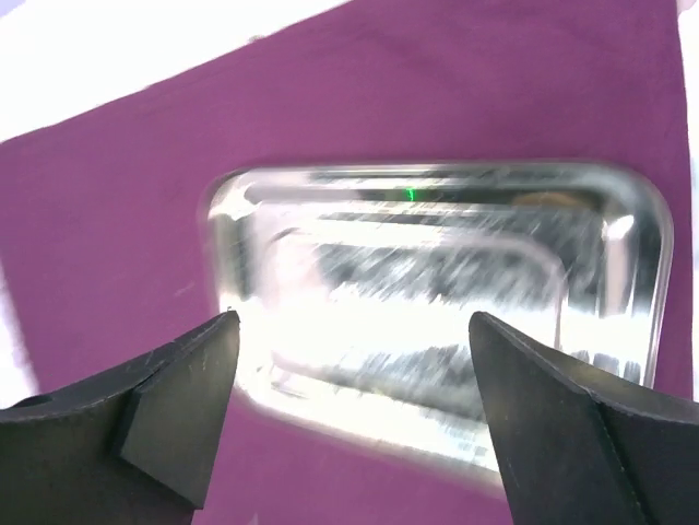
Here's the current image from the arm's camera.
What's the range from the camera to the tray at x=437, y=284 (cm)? 22.5 cm
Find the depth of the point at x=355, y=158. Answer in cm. 23.0 cm
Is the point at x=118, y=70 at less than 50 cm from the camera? Yep
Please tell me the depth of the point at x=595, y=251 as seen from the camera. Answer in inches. 7.3 in
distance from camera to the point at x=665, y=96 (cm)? 16.3 cm
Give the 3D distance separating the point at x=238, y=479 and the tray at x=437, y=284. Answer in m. 0.247 m
